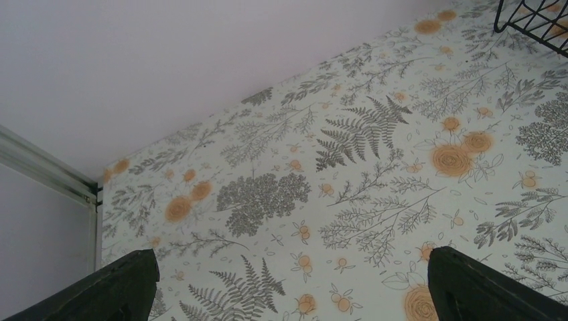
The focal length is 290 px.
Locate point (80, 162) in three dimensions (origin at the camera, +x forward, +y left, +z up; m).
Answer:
(0.475, 0.340, -0.004)

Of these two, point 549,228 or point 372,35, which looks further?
point 372,35

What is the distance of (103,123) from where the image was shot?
0.441m

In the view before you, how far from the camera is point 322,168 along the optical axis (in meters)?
0.387

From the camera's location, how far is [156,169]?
0.465 meters

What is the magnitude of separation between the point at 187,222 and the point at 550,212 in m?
0.416

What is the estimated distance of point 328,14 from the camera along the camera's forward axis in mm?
443

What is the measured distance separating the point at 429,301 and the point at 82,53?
1.592 feet

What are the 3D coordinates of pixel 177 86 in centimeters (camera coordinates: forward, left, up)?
(44.2, 16.4, 11.2)

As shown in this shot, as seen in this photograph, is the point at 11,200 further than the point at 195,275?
Yes

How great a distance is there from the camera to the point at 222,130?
1.558 feet

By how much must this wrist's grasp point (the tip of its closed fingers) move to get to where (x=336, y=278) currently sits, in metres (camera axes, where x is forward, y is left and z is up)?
(0.213, -0.053, -0.093)

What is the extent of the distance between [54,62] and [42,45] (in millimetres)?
23

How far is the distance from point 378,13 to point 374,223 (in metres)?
0.347

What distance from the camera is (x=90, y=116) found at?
1.394 feet

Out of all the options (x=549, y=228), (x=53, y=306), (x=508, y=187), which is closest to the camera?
(x=53, y=306)

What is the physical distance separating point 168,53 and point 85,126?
0.568 ft

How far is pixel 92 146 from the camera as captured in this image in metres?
0.463

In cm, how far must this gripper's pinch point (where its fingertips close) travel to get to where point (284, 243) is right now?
25.8

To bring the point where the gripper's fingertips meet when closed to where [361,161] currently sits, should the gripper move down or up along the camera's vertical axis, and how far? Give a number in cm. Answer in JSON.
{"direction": "up", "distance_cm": 3.2}

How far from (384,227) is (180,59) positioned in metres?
0.352

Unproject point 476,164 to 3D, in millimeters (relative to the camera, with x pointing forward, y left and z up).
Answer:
(336, -224, -6)

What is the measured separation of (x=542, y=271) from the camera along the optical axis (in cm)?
26.7

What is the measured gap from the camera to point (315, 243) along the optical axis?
33.5 cm

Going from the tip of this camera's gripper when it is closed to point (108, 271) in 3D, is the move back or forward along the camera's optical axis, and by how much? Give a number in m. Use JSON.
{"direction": "back", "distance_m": 0.019}

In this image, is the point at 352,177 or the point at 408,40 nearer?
the point at 352,177

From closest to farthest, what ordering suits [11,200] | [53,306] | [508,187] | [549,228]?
[53,306], [549,228], [508,187], [11,200]
